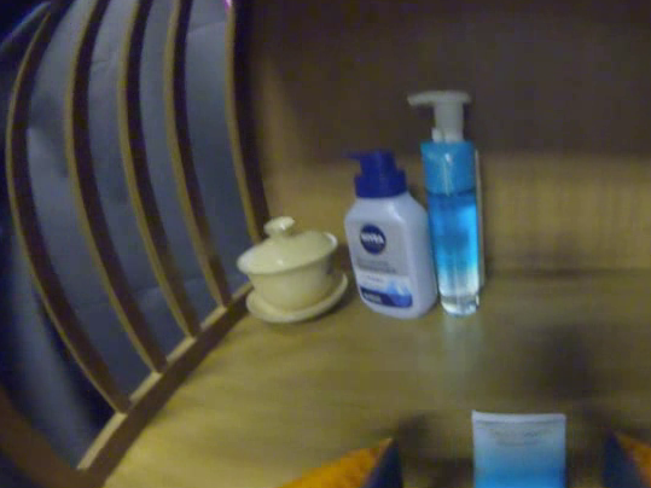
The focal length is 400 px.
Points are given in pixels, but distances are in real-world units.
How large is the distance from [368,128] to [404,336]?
207 mm

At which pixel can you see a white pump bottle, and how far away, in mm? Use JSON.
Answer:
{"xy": [388, 238], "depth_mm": 275}

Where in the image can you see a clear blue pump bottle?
[453,205]

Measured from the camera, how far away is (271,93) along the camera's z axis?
36.7 centimetres

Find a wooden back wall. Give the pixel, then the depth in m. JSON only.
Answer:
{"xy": [556, 67], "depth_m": 0.257}

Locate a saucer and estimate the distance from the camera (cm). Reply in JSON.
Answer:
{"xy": [308, 313], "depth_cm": 31.7}

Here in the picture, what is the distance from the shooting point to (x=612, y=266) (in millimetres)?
298

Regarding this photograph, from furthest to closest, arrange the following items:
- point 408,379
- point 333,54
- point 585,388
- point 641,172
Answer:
point 333,54, point 641,172, point 408,379, point 585,388

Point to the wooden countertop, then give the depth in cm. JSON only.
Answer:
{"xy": [350, 379], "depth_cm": 24.2}

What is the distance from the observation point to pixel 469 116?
305 millimetres

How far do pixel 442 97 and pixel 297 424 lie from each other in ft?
0.853

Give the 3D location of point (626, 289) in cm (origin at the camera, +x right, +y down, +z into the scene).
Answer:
(24.7, 3.9, 25.7)

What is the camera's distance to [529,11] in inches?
9.72

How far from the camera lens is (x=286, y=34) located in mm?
338

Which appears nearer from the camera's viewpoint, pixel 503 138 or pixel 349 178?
pixel 503 138

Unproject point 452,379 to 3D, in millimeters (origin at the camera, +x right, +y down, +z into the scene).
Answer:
(73, 94, 217)

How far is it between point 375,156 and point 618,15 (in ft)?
0.813

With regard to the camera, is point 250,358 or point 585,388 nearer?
point 585,388

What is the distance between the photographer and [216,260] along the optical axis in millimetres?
350

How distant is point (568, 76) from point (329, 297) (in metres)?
0.288

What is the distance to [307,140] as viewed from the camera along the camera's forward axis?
372 mm

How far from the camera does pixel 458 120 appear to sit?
0.864 feet
